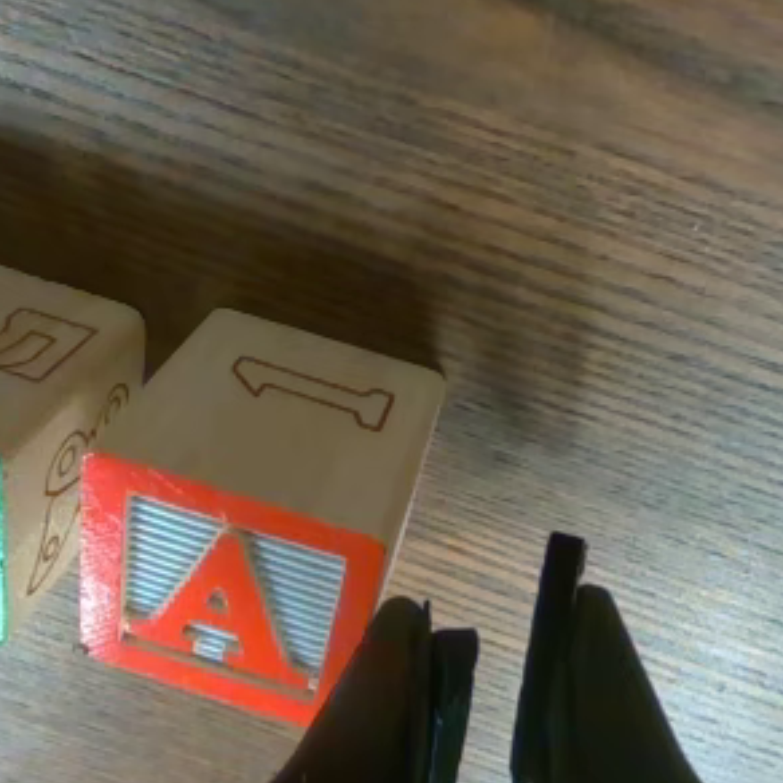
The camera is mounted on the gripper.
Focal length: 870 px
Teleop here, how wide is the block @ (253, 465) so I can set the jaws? about 3.2 cm
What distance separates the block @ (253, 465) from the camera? about 8.7 cm
